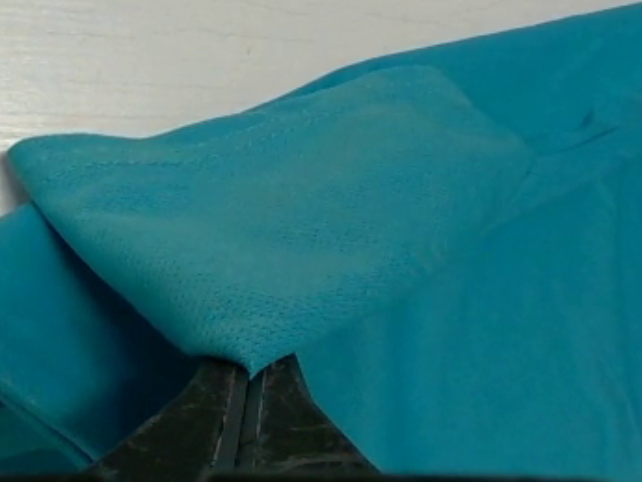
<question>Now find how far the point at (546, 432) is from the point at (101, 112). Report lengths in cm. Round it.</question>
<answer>21 centimetres</answer>
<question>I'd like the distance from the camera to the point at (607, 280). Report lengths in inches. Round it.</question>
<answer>13 inches</answer>
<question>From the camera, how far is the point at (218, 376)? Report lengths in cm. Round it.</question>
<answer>12 centimetres</answer>
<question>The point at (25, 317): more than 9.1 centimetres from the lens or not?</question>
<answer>yes</answer>
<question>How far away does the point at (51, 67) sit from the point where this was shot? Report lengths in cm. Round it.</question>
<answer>18 centimetres</answer>
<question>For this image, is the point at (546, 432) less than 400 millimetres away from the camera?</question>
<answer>yes</answer>
